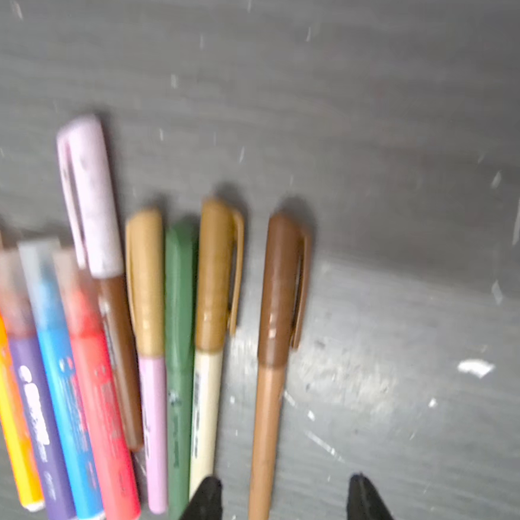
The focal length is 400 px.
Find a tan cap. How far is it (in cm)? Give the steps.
Location: (220, 226)
Edges: (216, 350), (223, 202)
Size in the image = sqrt((223 - 216)^2 + (350 - 202)^2) = 148 px
True size: about 5.8 cm
Depth = focal length * true size / size in the image = 400 * 5.8 / 148 = 15.7 cm
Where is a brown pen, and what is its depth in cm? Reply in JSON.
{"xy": [287, 241], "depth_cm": 15.1}
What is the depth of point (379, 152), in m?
0.148
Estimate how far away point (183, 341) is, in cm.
16.4
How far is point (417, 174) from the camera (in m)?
0.148
